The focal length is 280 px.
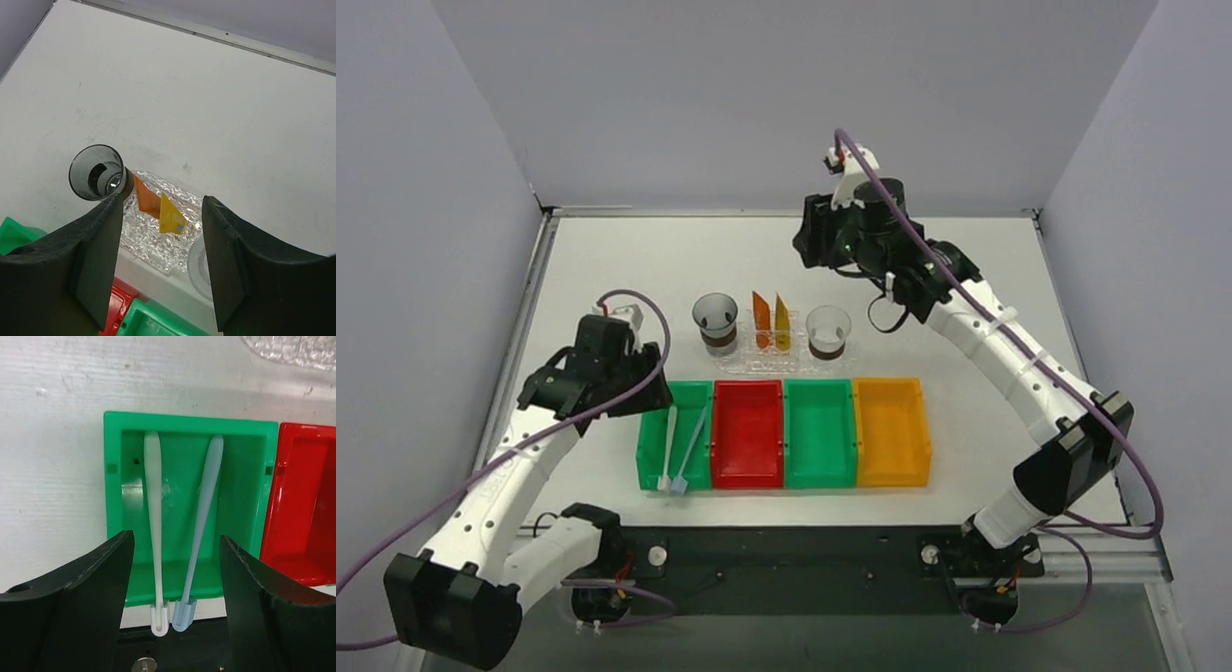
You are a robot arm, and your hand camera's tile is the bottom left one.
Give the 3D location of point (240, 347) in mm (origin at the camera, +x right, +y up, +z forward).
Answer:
(65, 140, 242)

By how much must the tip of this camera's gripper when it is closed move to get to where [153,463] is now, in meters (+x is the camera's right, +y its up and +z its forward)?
(-0.017, 0.055, 0.093)

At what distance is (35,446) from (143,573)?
0.15 metres

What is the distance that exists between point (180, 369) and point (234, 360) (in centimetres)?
5.1

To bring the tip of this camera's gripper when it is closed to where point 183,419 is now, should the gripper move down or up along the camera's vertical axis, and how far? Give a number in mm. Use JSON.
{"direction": "up", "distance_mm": 73}

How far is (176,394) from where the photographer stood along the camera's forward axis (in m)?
0.24

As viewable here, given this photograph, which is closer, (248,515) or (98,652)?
(98,652)

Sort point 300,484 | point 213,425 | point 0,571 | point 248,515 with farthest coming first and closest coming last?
point 300,484 → point 0,571 → point 248,515 → point 213,425

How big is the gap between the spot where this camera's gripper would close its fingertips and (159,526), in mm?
97

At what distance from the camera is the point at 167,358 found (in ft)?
0.77

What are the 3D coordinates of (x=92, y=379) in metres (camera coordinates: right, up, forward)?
(-0.062, 0.103, 0.230)

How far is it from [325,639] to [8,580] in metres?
0.29

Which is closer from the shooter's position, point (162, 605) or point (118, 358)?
point (118, 358)

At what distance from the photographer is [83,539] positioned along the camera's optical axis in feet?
0.89

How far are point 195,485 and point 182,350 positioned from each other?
0.393 ft

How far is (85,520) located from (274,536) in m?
0.17

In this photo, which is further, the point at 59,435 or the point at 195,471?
the point at 195,471

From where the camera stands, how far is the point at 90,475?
0.25 m

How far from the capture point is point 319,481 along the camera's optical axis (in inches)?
11.70

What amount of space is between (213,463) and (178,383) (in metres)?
0.08

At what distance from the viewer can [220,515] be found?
275mm

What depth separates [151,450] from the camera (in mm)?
242

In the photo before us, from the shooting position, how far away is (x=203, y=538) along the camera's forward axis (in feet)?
0.96

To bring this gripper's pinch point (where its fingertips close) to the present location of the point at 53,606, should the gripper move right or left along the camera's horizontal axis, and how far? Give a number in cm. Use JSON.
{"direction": "left", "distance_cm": 3.0}

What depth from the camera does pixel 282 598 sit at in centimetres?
6.3

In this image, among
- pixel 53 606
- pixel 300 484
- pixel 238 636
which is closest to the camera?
pixel 53 606

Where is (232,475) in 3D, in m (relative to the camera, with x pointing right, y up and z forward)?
(0.059, 0.026, 0.246)
